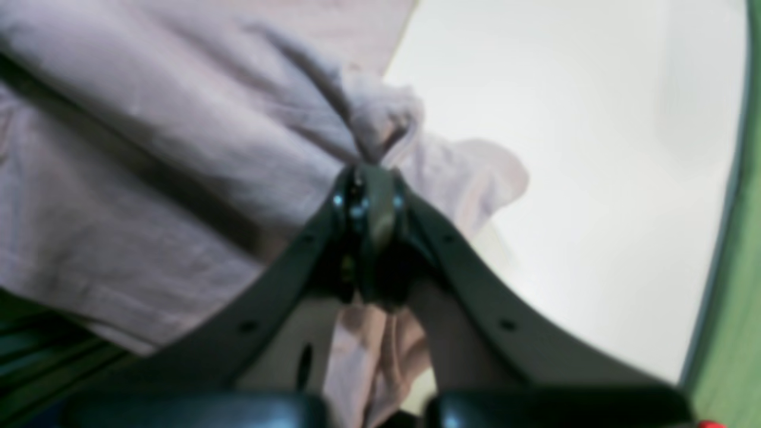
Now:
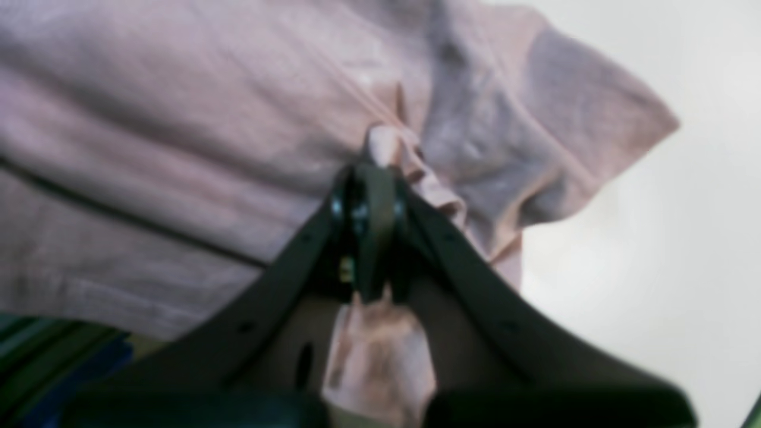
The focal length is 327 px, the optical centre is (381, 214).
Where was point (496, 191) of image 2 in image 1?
hidden
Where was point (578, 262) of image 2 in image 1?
hidden
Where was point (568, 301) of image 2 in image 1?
hidden
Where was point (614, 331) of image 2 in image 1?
hidden
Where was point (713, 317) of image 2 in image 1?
hidden
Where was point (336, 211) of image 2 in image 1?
on the gripper
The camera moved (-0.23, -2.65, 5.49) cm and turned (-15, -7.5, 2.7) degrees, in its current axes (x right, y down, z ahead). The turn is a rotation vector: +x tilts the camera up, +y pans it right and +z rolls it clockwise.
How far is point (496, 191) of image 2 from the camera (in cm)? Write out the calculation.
Same point in image 1: hidden, so can't triangulate
Depth by eye ~ 13.3 cm
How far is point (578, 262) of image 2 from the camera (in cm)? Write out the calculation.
Same point in image 1: hidden, so can't triangulate
Depth by eye ~ 16.2 cm
